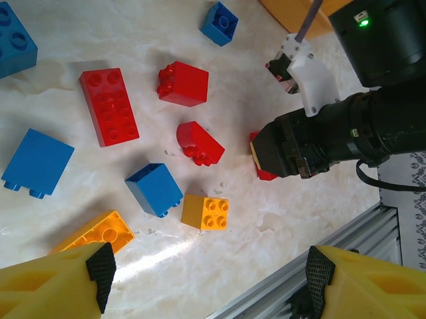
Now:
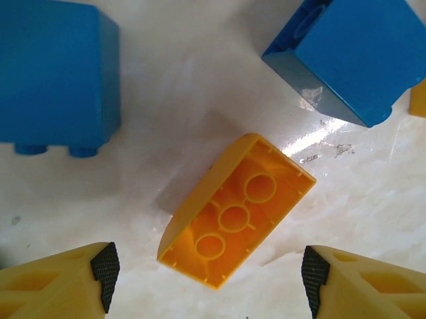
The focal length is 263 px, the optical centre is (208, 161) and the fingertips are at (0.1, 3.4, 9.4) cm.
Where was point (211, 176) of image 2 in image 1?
[85, 227]
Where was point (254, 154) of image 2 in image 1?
[111, 218]
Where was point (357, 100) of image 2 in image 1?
[155, 206]
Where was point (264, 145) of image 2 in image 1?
[116, 215]
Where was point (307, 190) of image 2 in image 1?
[130, 240]
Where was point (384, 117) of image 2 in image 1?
[163, 213]
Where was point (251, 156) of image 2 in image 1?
[110, 219]
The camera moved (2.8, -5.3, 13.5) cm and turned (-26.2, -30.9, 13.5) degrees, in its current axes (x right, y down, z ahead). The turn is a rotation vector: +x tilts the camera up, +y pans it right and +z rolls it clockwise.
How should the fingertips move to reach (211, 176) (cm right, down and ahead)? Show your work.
In image 1: (85, 227)
Lens distortion: small
Corrected for the turn = (85, 227) rotated by (26.2, 30.9, -13.5) degrees = (240, 110)
Disparity in y = 110 - 176 = -66 px
Pixels from centre = 110 - 161 = -51 px
Depth = (focal length × move down - pixels from centre × move ahead) / disparity = (263 × (-5.3) - (-51) × 13.5) / (-66) = (-1393.9 - (-688.5)) / (-66) = -705.4 / (-66) = 10.7 cm
Right of the camera = (x - centre x) × depth / focal length = (211 - 208) × 10.7 / 263 = 0.1 cm
Down from the camera = (y - centre y) × depth / focal length = (176 - 161) × 10.7 / 263 = 0.6 cm
Offset = (right, down, depth) - fingertips = (0.1, 0.6, 10.7) - (0.1, 3.4, 9.4) = (0.0, -2.8, 1.3) cm
Between the fingers? no
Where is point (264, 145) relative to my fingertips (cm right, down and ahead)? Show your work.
In image 1: (116, 215)
Lens distortion: small
Corrected for the turn = (116, 215) rotated by (26.2, 30.9, -13.5) degrees = (263, 93)
Disparity in y = 93 - 145 = -52 px
Pixels from centre = 93 - 161 = -68 px
Depth = (focal length × move down - pixels from centre × move ahead) / disparity = (263 × (-5.3) - (-68) × 13.5) / (-52) = (-1393.9 - (-918)) / (-52) = -475.9 / (-52) = 9.2 cm
Right of the camera = (x - centre x) × depth / focal length = (264 - 208) × 9.2 / 263 = 2.0 cm
Down from the camera = (y - centre y) × depth / focal length = (145 - 161) × 9.2 / 263 = -0.6 cm
Offset = (right, down, depth) - fingertips = (2.0, -0.6, 9.2) - (0.1, 3.4, 9.4) = (1.9, -4.0, -0.2) cm
Between the fingers? no
